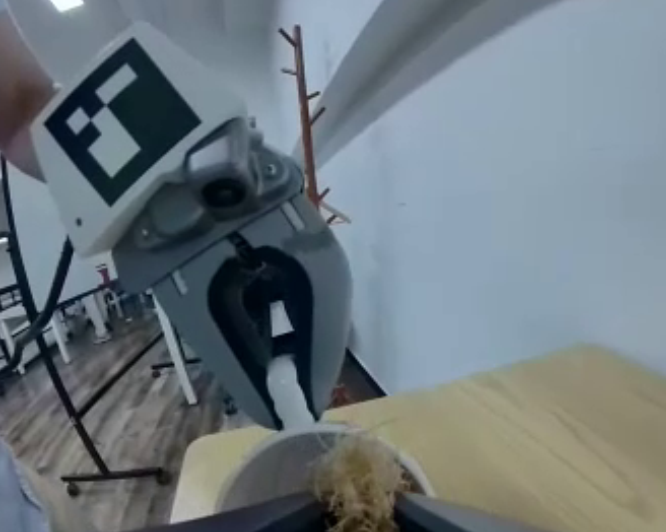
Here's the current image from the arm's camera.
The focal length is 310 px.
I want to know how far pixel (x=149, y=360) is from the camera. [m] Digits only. 2.439
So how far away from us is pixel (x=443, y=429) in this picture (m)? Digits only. 0.260
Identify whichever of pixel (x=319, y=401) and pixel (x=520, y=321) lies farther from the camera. pixel (x=520, y=321)
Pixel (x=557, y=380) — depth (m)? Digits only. 0.306
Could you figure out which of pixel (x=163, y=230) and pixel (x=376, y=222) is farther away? pixel (x=376, y=222)
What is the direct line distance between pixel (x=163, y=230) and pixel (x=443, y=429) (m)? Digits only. 0.286
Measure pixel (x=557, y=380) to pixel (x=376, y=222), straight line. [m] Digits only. 1.015
